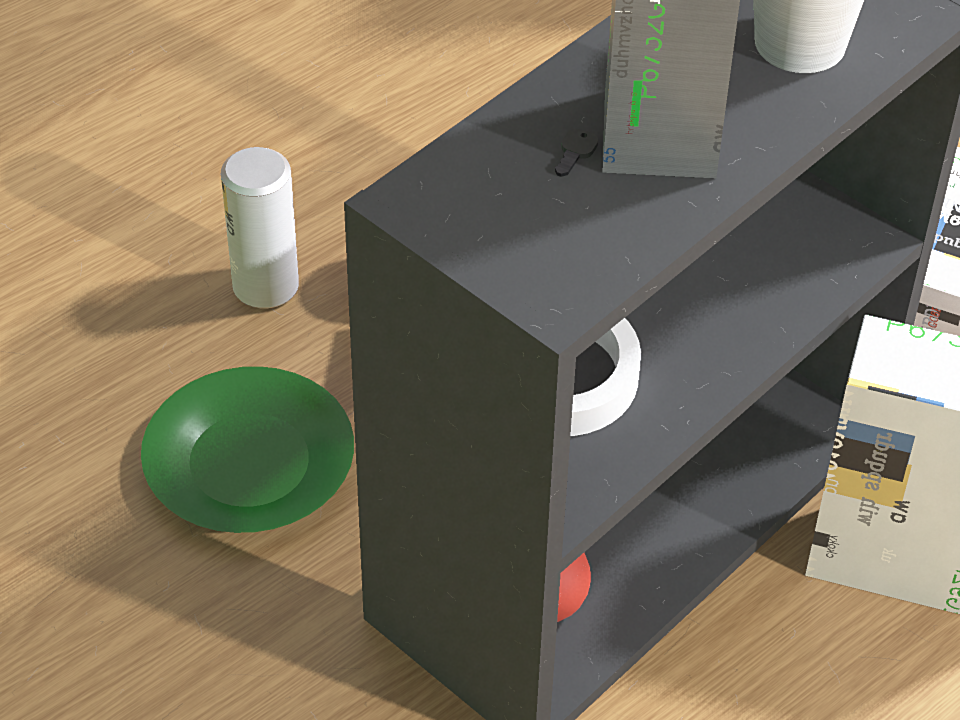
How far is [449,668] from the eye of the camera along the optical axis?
58.88 inches

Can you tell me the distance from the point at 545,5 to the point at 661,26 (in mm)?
837

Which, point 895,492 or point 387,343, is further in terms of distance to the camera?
point 895,492

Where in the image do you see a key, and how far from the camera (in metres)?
(575, 149), 1.264 metres

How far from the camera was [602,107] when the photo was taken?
4.242ft

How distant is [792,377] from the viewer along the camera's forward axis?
1.687 meters

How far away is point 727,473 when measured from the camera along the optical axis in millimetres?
1625

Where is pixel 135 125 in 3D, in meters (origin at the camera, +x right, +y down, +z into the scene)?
(-0.297, -0.202, 1.884)

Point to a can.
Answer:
(260,227)

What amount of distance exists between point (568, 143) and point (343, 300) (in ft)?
1.700

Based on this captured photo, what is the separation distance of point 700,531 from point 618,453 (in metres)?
0.232

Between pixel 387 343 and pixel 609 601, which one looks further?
pixel 609 601

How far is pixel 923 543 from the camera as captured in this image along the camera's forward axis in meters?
1.516

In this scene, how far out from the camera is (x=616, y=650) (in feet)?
4.992

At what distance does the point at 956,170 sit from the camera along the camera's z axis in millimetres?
1735

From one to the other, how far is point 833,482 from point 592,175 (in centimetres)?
35.5

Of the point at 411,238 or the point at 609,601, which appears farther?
the point at 609,601

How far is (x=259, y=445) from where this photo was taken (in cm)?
165.0

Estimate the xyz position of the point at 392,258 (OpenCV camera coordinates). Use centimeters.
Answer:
(-4.9, -5.7, 123.4)
